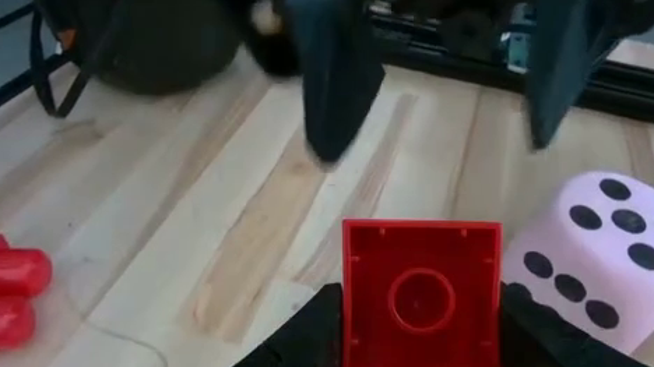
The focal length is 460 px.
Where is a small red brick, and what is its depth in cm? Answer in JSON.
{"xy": [419, 302], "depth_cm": 9.3}
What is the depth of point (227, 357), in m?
0.25
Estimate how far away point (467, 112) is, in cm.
42.2
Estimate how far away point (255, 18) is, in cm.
18.0
